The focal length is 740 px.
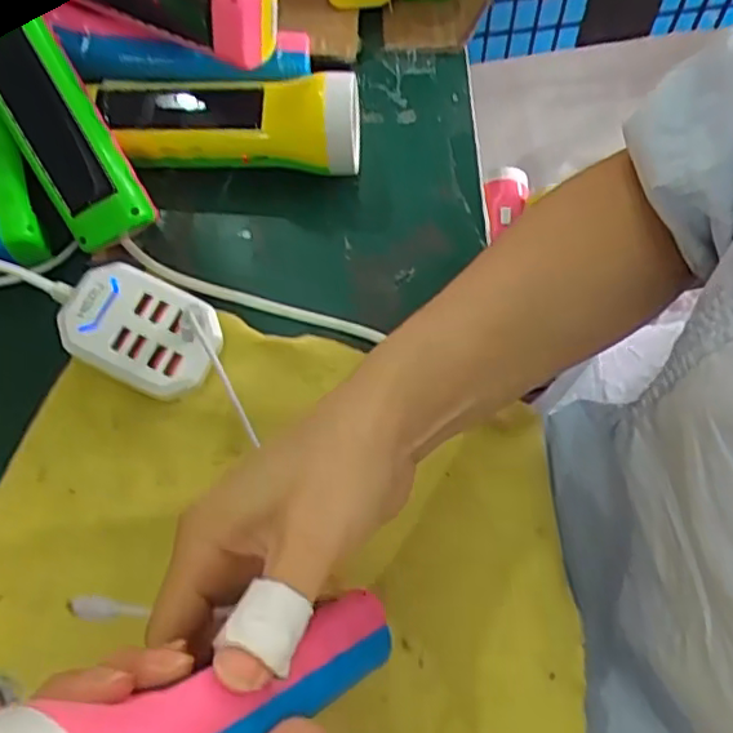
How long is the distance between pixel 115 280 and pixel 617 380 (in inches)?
12.16

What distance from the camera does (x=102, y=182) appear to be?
38.0cm

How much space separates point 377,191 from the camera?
0.427 m

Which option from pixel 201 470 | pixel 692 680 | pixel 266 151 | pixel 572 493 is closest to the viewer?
pixel 692 680

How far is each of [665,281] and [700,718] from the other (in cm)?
19.3

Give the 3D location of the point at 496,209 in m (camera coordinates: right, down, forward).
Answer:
(0.142, -0.171, 0.812)

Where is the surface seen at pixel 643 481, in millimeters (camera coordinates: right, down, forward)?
(131, 55, 352)

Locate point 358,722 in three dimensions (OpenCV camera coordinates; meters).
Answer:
(-0.004, 0.152, 0.317)

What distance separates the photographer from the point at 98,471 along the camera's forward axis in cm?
36.0

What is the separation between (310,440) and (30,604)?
17.8 centimetres

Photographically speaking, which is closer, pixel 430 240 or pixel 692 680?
pixel 692 680

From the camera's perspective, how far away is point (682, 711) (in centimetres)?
32.2

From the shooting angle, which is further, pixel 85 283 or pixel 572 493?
pixel 572 493

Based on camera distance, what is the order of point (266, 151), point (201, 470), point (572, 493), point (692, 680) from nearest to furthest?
point (692, 680) < point (201, 470) < point (266, 151) < point (572, 493)

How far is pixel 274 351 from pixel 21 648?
0.178 meters

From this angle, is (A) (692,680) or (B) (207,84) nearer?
(A) (692,680)

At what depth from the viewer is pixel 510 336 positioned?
0.313 metres

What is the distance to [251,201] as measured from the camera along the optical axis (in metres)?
0.423

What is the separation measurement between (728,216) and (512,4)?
25.47 inches

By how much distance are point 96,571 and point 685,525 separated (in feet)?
0.841

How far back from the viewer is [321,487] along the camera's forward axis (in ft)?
0.796

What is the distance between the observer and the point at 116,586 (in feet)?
1.111

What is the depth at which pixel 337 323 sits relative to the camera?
39.5 centimetres
